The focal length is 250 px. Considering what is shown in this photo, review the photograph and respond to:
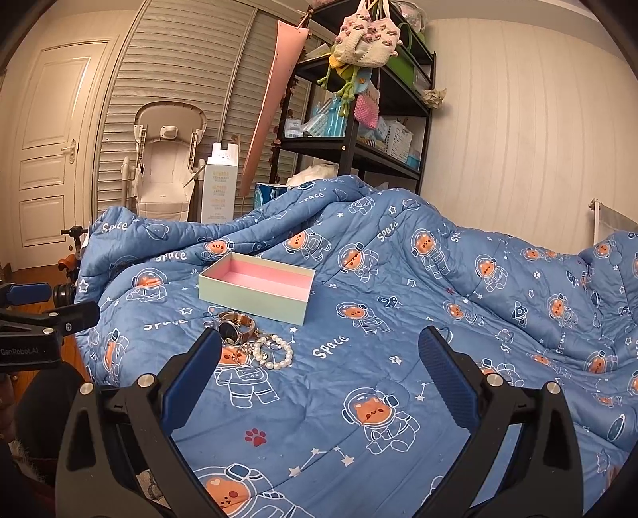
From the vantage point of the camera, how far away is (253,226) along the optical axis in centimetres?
60.1

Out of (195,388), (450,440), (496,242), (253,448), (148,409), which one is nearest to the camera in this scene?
(148,409)

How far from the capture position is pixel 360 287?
58.3cm

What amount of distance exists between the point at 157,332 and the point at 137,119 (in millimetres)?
1427

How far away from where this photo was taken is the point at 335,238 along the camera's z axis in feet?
1.978

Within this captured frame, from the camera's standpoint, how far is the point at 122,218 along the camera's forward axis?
40.4 cm

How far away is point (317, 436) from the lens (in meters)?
0.203

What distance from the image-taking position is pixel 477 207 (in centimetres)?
120.3

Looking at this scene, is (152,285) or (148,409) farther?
(152,285)

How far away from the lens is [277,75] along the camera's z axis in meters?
0.913

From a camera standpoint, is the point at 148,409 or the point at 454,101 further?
the point at 454,101

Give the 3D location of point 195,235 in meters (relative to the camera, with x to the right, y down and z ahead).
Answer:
(-0.292, -0.052, 0.530)

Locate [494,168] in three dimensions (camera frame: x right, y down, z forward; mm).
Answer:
(1019, -515, 1085)

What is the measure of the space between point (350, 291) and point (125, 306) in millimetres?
478

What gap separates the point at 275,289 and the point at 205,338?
0.429 meters

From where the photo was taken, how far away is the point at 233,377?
25.9 cm

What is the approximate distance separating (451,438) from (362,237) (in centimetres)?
48.7

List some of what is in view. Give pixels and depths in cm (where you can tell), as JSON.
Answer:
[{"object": "wristwatch", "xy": [233, 329], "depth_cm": 32.6}, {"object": "white pearl bracelet", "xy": [275, 353]}]
